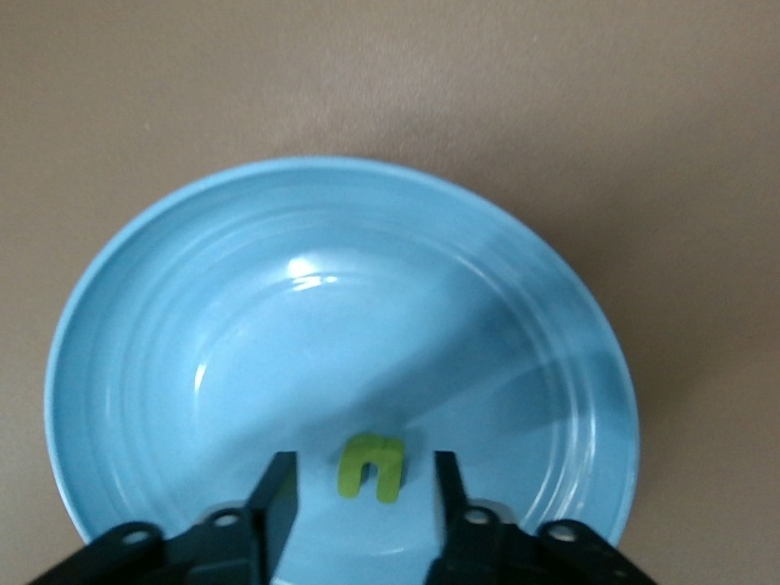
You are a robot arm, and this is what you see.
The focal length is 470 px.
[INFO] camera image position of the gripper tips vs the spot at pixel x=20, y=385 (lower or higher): Lower
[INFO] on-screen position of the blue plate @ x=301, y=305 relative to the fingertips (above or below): Above
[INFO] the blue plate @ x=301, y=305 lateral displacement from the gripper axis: Left 2.1 centimetres
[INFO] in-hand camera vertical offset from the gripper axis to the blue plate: Up 6.0 centimetres
